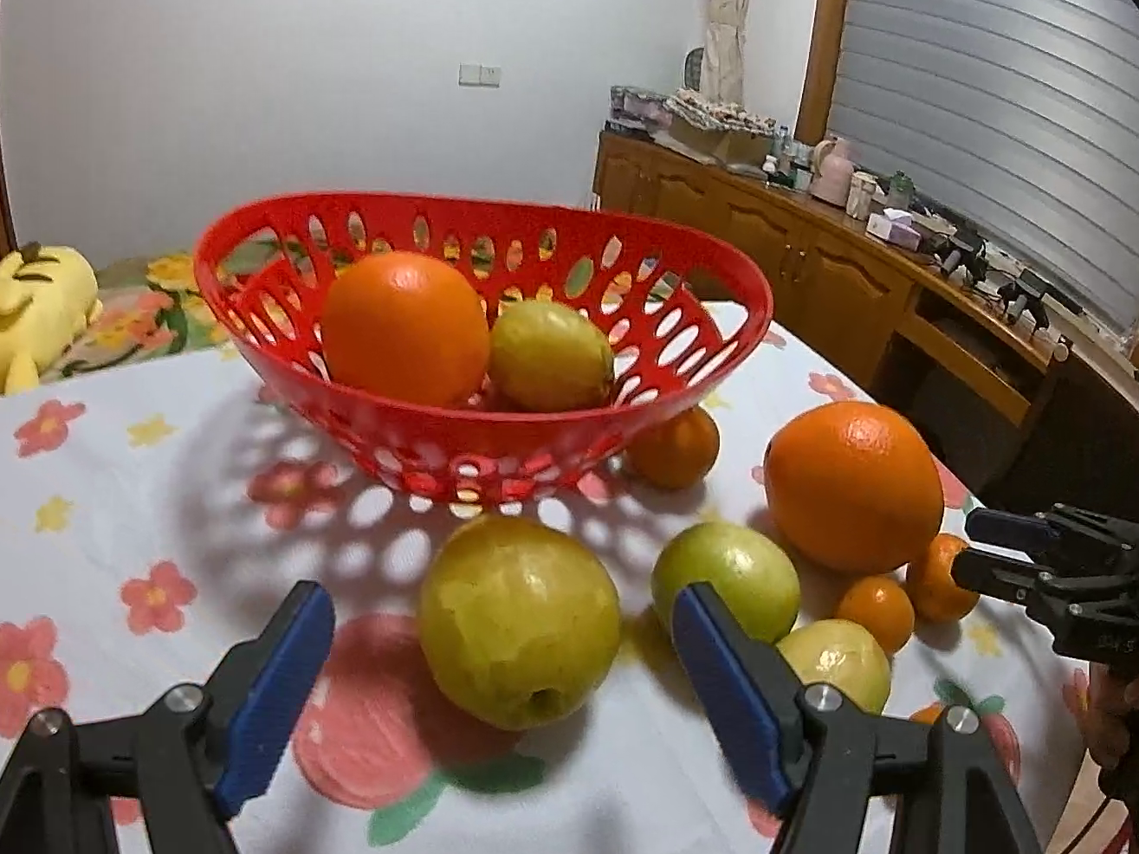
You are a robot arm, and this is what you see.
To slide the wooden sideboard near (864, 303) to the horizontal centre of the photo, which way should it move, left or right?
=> Left.
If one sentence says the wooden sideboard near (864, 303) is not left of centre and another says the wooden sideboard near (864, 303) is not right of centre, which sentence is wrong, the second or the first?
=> The second.
